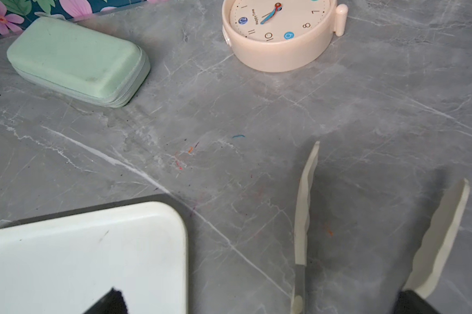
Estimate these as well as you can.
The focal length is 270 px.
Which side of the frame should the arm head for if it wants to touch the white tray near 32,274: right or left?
left
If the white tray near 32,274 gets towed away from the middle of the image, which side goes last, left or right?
right
